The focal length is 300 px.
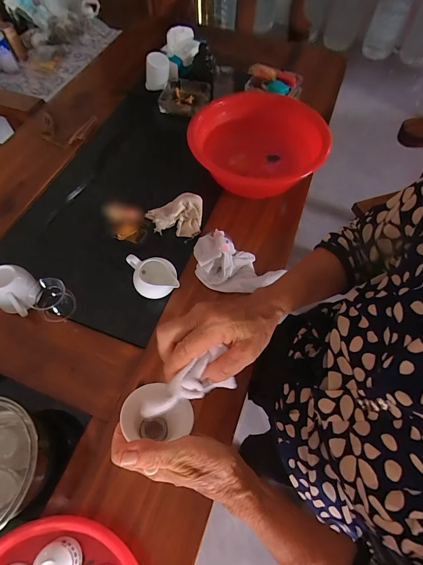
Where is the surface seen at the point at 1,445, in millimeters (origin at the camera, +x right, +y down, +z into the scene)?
(-271, 209, 387)

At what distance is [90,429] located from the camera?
0.466 m

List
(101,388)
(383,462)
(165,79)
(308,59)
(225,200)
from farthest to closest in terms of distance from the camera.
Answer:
(308,59)
(165,79)
(225,200)
(101,388)
(383,462)

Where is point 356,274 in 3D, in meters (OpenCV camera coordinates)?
(0.176, -0.010, 0.365)

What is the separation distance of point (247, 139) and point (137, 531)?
758mm

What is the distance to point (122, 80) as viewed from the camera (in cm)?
109.9

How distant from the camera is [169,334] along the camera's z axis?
27.4 cm

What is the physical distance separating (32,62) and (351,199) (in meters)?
1.779

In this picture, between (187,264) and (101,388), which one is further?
(187,264)

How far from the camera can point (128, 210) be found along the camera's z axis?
63.3cm

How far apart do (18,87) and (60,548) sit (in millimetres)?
1463

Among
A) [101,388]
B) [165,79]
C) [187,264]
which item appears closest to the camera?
[101,388]

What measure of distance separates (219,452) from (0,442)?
1.035 ft

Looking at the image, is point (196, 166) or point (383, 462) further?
point (196, 166)

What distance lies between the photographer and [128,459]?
9.10 inches

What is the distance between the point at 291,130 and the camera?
710 mm

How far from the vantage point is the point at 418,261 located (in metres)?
0.258

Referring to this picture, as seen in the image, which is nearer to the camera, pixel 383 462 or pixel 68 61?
pixel 383 462

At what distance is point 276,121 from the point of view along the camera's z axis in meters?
0.711

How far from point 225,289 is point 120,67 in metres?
0.944

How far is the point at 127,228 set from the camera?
62.8 centimetres

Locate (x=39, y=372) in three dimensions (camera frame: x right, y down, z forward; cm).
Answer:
(-28.8, 15.1, 50.3)

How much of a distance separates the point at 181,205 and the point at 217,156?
0.159 m
